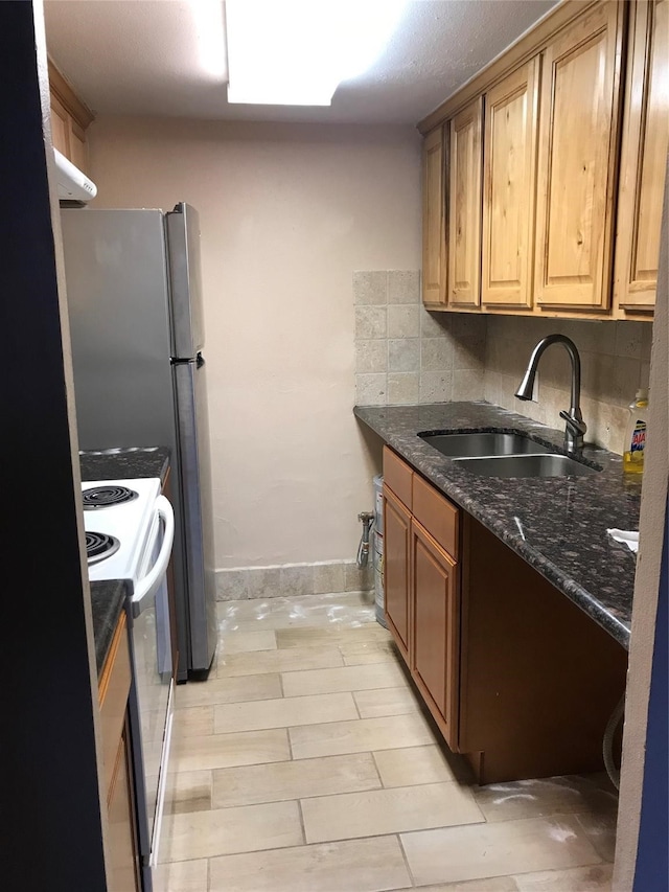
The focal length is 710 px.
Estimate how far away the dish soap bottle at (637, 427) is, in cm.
203.9
